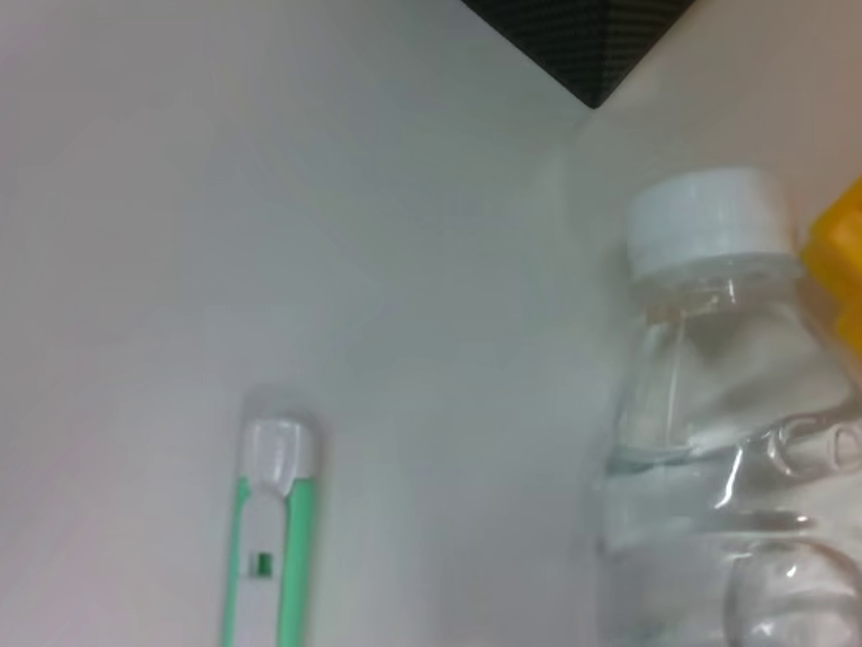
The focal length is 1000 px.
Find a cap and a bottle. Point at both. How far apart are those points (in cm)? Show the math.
Cap: pixel (692, 219), depth ≈ 18.2 cm
Bottle: pixel (765, 541), depth ≈ 17.4 cm
Difference across the image ≈ 5.7 cm
Depth difference = 18.2 - 17.4 = 0.8 cm
Distance = sqrt(difference across the image^2 + depth difference^2) = sqrt(5.7^2 + 0.8^2) = 5.8 cm
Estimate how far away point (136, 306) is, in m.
0.221
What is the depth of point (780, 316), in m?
0.191
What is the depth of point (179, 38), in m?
0.233
